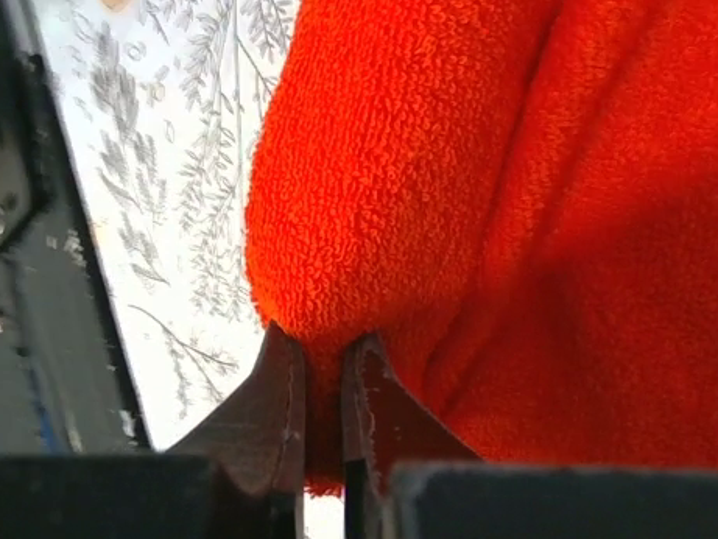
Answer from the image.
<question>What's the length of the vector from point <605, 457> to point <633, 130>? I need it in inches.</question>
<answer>2.4 inches</answer>
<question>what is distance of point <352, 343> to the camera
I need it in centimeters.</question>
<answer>12.5 centimeters</answer>
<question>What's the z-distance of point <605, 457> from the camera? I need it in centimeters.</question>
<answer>13.0 centimeters</answer>
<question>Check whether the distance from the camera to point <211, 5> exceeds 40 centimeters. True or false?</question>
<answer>false</answer>
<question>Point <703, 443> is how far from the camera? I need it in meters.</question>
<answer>0.119 meters</answer>
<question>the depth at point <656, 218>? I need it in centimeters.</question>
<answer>12.5 centimeters</answer>
